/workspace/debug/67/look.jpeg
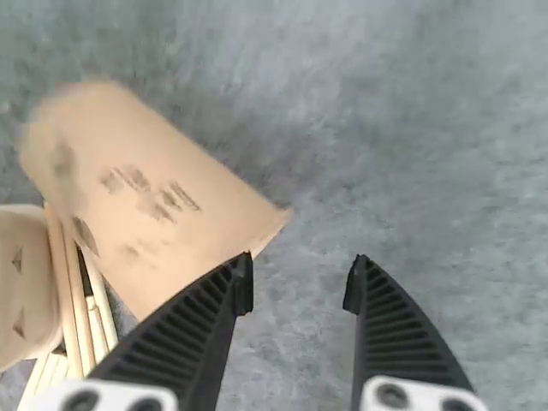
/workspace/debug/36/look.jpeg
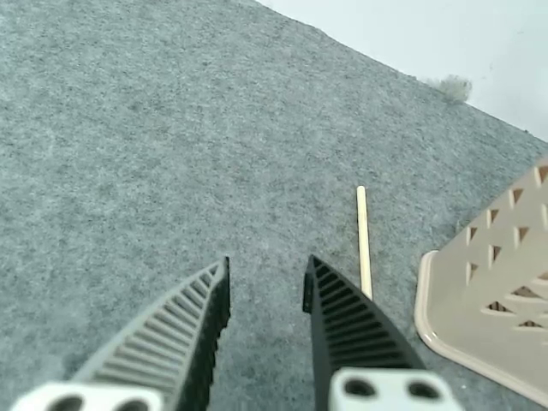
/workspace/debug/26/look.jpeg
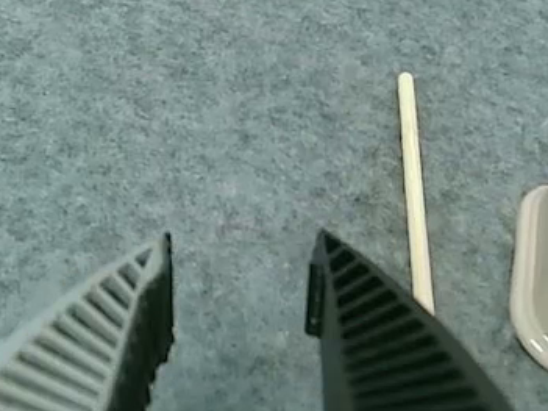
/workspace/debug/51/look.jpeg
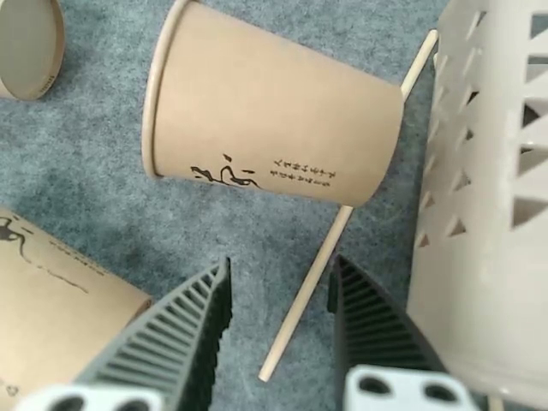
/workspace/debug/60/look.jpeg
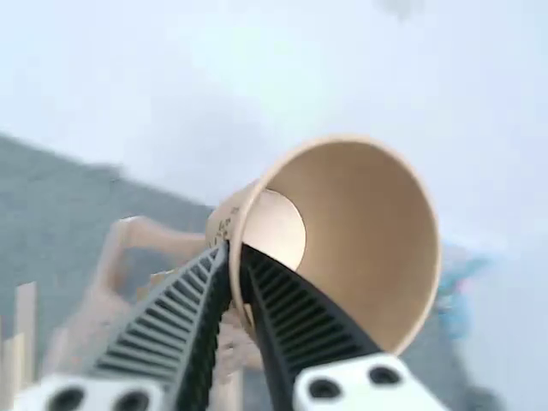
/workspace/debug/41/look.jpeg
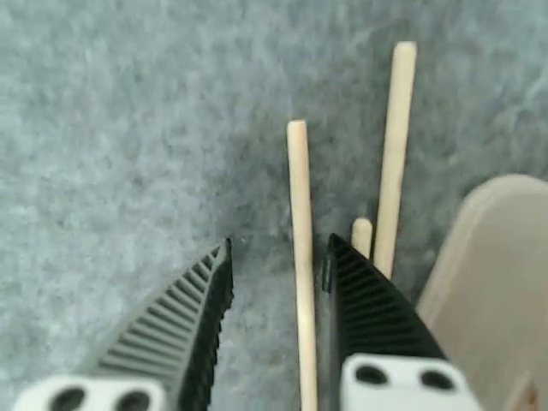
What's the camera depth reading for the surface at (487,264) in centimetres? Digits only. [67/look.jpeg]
19.4
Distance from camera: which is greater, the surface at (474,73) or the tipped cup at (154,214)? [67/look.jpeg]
surface at (474,73)
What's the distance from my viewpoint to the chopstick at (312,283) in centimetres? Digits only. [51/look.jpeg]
17.8
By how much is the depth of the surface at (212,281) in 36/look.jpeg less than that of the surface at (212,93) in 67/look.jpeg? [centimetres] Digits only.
7.2
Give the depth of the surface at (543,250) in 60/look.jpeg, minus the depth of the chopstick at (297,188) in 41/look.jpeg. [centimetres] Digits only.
47.5
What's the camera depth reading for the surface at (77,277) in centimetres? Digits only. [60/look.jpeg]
42.1
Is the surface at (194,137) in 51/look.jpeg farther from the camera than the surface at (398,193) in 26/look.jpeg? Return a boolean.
false
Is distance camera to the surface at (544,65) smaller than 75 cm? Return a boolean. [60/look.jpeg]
true
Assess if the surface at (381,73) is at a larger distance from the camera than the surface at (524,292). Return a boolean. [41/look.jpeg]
true
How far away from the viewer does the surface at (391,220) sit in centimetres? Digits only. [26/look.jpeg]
23.9
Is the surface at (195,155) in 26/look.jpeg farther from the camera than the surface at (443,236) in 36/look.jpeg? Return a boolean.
false
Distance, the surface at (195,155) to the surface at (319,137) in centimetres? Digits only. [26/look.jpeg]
4.6
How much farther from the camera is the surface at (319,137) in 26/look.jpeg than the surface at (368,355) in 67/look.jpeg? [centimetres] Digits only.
16.2
